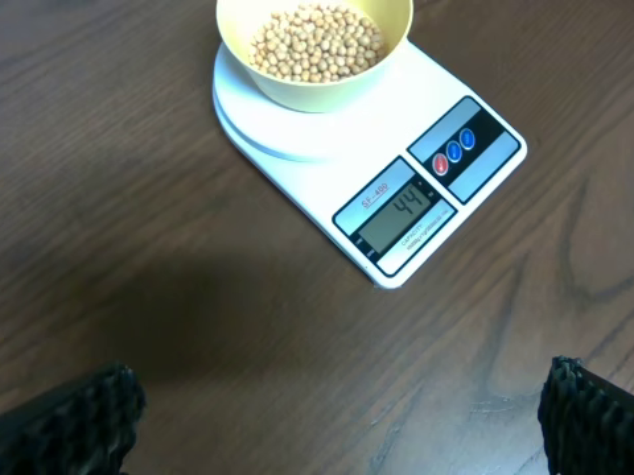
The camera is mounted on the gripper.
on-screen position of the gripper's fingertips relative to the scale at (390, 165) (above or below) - below
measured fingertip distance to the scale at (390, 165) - 21 cm
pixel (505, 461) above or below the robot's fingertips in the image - below
